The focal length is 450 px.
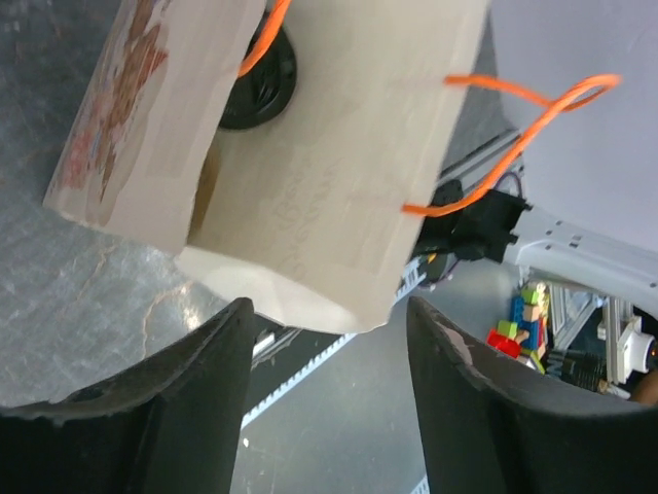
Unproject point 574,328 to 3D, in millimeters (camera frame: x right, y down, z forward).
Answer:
(625, 208, 1119)

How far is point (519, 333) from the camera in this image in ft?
2.82

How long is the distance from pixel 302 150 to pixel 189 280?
0.650ft

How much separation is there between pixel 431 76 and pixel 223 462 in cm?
21.7

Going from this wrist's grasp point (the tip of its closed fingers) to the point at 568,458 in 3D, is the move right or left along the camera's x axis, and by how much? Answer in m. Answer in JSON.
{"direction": "right", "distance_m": 0.028}

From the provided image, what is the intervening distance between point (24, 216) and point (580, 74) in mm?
764

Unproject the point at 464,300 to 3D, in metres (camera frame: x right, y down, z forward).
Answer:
(0.232, 0.091, 0.758)

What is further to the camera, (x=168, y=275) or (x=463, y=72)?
(x=168, y=275)

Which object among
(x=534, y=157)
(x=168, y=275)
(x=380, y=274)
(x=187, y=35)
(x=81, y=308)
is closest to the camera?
(x=187, y=35)

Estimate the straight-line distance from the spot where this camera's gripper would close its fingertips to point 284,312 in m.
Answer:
0.05

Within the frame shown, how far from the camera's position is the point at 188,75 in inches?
6.92

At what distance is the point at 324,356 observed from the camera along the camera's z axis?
0.56 meters

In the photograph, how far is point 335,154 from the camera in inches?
11.15

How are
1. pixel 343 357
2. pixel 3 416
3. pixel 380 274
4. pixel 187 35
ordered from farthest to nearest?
1. pixel 343 357
2. pixel 380 274
3. pixel 187 35
4. pixel 3 416

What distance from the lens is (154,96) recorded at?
20.0 centimetres

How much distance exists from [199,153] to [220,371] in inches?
3.08

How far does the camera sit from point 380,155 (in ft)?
0.83

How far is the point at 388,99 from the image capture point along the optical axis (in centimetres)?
26.5

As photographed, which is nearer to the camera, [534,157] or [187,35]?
[187,35]

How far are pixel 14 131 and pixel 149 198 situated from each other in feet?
0.77

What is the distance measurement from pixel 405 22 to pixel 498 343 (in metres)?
0.70

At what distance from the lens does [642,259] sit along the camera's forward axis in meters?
0.47

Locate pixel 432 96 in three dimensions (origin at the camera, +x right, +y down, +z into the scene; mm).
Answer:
(56, -82, 242)

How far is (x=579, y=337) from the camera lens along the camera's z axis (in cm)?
116.7

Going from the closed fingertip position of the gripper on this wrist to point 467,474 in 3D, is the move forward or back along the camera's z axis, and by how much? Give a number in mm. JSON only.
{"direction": "back", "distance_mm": 69}

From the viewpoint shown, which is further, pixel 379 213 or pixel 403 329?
pixel 403 329

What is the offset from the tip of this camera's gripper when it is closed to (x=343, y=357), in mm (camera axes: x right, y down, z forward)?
(20, 126, 436)
